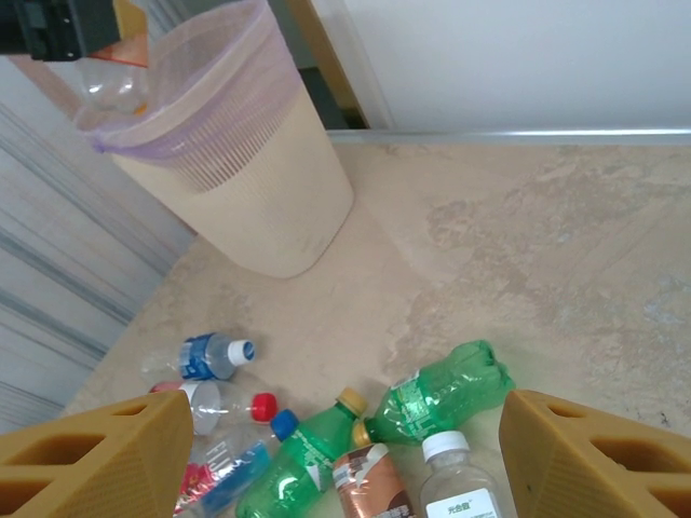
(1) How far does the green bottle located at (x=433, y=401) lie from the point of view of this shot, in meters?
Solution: The green bottle located at (x=433, y=401) sits about 0.381 m away.
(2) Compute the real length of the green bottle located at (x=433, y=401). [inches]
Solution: Roughly 6.3 in.
